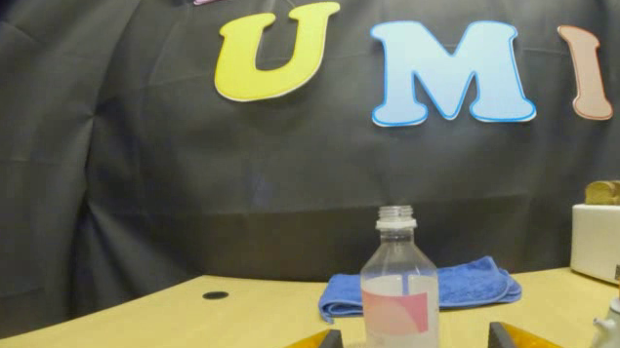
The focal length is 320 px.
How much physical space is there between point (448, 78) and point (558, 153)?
327 millimetres

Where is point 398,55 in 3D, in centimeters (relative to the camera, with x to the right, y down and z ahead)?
(18.4, -31.4, 64.9)

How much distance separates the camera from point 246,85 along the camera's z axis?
29.46 inches

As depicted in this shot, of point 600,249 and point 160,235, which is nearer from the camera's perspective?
point 600,249

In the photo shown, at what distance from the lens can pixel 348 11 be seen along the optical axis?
0.704 m

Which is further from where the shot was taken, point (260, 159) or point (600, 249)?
point (260, 159)

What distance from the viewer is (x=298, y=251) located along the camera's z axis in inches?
27.27

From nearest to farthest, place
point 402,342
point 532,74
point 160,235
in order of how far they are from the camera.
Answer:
1. point 402,342
2. point 532,74
3. point 160,235

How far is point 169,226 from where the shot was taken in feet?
2.617

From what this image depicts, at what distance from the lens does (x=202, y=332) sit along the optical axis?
16.65 inches

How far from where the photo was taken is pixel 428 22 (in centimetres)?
64.9

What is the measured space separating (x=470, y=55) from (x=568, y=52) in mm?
306

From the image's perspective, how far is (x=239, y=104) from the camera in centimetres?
75.4

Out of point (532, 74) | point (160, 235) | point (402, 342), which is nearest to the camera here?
point (402, 342)

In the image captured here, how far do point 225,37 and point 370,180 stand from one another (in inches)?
24.43

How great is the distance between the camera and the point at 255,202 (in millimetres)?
719

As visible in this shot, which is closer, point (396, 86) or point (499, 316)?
point (499, 316)

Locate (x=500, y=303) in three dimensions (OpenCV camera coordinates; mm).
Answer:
(306, 252, 408)

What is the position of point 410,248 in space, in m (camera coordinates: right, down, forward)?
(0.075, 0.065, 0.222)

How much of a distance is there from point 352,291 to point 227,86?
62.1 cm

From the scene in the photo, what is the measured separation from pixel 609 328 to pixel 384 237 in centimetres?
25.4

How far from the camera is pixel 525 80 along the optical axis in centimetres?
57.4

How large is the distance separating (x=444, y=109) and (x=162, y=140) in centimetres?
73.5
